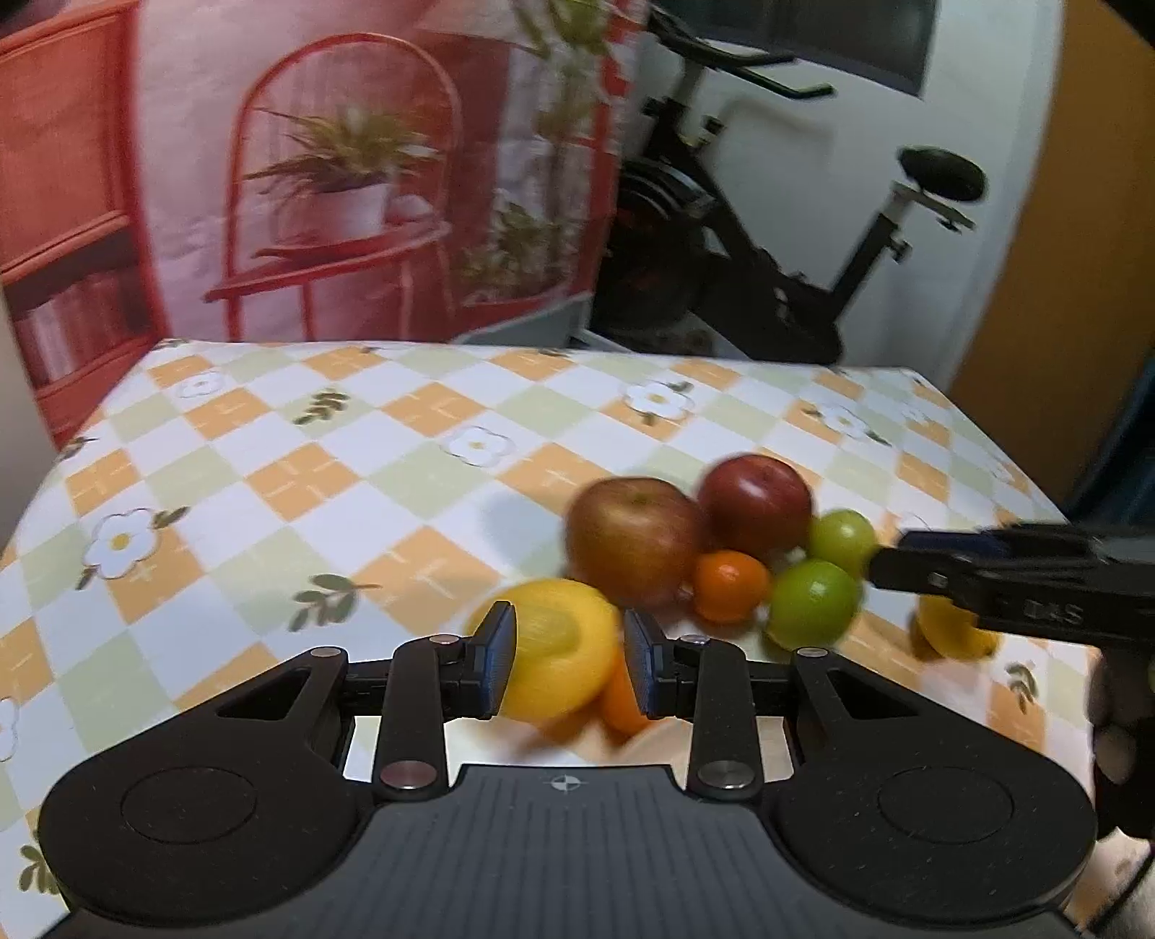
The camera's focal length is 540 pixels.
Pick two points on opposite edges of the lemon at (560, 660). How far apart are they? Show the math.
Physical size ≈ 5.6 cm
Edges: (554, 578), (565, 719)
Size in pixels = √((565 - 554)² + (719 - 578)²) = 141 px
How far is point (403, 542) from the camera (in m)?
0.277
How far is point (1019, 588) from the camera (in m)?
0.131
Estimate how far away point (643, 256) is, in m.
1.298
